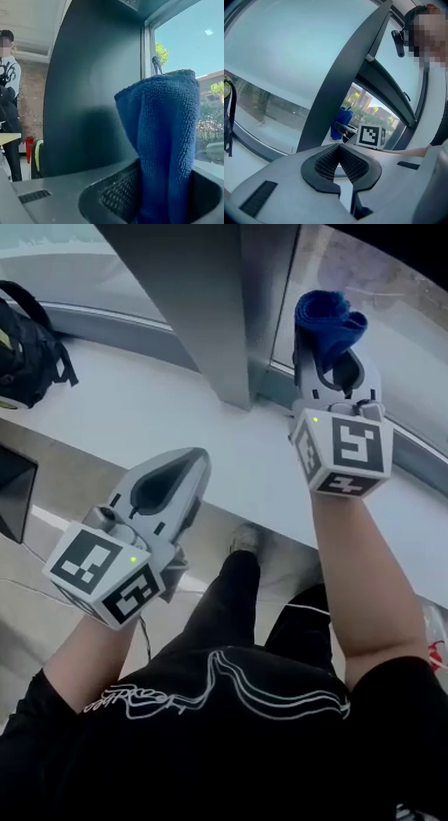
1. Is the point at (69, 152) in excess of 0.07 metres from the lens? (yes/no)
Yes.
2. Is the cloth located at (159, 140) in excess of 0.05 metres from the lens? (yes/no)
Yes.
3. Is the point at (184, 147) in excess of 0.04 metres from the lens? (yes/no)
Yes.
